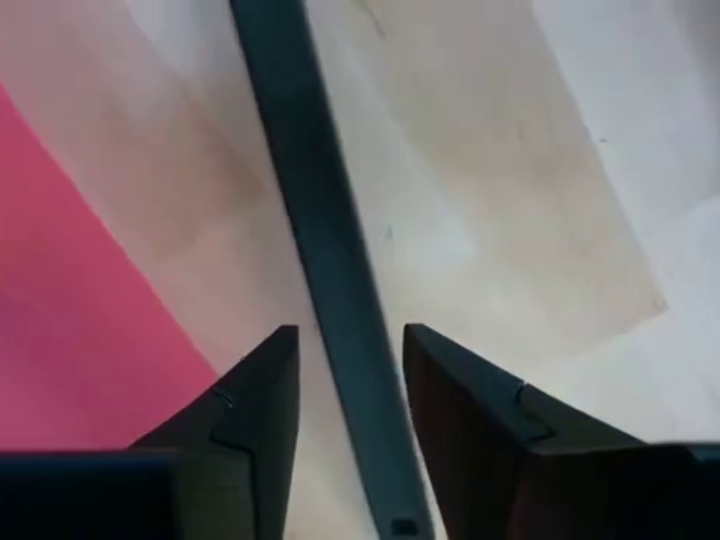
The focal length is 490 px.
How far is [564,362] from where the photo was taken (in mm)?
184

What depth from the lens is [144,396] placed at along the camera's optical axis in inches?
7.10

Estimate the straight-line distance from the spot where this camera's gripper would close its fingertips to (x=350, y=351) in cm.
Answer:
5.0

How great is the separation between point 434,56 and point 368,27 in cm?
2.0

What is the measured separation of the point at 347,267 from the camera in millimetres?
152

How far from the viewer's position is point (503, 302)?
0.17 m

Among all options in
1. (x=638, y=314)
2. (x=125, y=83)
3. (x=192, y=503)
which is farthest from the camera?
(x=638, y=314)

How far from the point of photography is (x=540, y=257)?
0.17 m

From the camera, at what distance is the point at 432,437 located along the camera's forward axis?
92 mm

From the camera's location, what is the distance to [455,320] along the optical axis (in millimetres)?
173

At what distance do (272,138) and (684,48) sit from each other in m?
0.12

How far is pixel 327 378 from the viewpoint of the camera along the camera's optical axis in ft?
0.59

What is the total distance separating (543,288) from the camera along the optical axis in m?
0.17

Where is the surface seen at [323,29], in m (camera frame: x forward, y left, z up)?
(0.131, 0.010, 0.066)

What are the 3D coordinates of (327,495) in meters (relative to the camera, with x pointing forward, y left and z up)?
(0.207, 0.014, -0.096)

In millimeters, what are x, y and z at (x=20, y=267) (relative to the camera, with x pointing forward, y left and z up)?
(154, 115, 1)

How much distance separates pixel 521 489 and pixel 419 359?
37 mm

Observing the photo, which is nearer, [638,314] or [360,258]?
[360,258]

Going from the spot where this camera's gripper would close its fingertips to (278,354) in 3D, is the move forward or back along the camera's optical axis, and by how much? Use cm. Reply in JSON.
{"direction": "back", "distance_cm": 2.3}

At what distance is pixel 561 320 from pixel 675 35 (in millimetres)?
90

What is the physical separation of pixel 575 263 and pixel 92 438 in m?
0.19

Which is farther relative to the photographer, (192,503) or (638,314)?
(638,314)

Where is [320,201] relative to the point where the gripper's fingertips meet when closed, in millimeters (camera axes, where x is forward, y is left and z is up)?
(35, 12, 38)

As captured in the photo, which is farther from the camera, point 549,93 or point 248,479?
point 549,93

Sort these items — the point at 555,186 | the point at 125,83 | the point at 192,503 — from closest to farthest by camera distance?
the point at 192,503
the point at 125,83
the point at 555,186

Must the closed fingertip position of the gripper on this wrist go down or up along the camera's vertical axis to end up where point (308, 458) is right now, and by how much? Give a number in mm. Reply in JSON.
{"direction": "down", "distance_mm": 59}

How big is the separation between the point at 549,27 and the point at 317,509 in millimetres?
197
